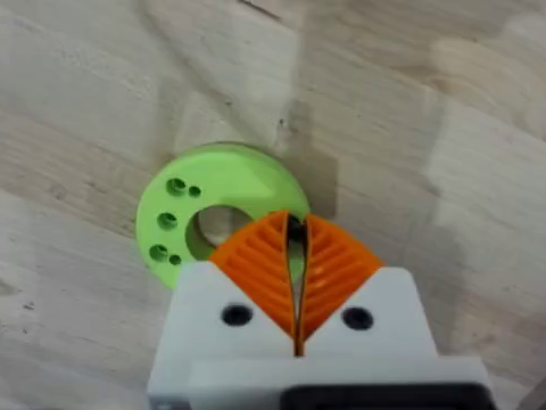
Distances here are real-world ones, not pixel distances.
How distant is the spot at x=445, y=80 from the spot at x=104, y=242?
7.8 inches

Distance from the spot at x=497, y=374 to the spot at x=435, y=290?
3.2 inches

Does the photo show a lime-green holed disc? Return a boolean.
true

